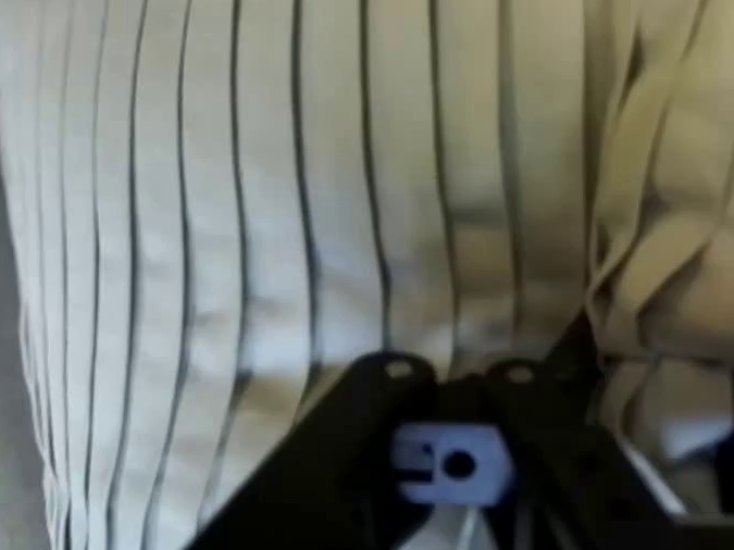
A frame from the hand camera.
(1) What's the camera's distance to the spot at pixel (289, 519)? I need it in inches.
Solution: Depth: 3.8 in.
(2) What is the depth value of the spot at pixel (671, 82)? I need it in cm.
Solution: I'd estimate 13.6 cm.
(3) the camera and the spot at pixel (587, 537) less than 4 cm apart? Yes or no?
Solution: No
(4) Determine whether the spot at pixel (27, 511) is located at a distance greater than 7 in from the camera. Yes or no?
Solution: Yes
